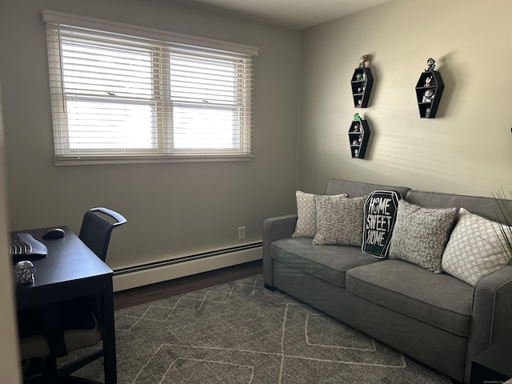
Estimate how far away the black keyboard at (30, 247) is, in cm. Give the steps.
Edge pixels: (9, 248), (47, 248)
Real size ≈ 18.0 cm
Apparent size = 47 - 9 = 38 px
Focal length ≈ 380 px
Distance = focal length * real size / apparent size = 380 * 18.0 / 38 = 180.0 cm
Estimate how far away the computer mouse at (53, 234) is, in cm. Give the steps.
Edge pixels: (42, 236), (65, 233)
Real size ≈ 12.9 cm
Apparent size = sqrt((65 - 42)^2 + (236 - 233)^2) = 23 px
Distance = focal length * real size / apparent size = 380 * 12.9 / 23 = 213.1 cm
